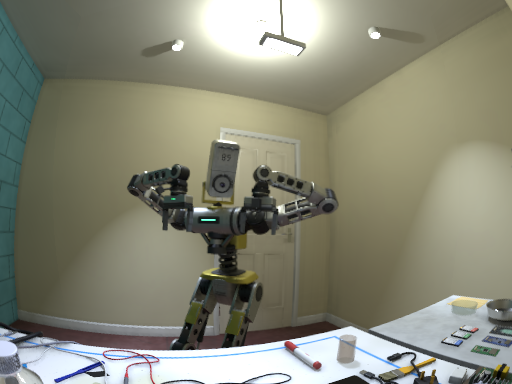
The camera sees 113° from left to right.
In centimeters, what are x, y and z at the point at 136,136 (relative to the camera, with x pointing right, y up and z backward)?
(-112.3, 52.2, -221.7)

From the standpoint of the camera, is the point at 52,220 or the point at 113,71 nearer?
the point at 52,220

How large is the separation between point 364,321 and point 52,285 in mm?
2941

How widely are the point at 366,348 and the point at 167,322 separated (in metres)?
2.09

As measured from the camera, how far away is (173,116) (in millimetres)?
2368

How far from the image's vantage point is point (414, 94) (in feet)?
5.80

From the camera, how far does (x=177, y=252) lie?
222.1cm

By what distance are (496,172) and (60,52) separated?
11.287 feet

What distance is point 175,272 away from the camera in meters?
2.19

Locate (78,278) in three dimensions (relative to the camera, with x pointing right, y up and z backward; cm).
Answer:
(-159.5, -77.7, -185.4)

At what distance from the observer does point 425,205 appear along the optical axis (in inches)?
65.61

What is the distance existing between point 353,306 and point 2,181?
346.4 centimetres

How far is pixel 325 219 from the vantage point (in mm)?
2813

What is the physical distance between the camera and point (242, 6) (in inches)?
54.83

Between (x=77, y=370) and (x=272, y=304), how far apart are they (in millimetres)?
2358

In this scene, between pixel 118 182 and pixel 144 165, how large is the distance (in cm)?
28.9

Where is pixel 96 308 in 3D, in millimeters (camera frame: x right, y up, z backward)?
(-1446, -1056, -1871)

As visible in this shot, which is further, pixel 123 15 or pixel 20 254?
pixel 20 254

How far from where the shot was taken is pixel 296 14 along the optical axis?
144.8 centimetres

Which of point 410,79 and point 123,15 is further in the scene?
point 410,79

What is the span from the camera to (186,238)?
7.439 feet
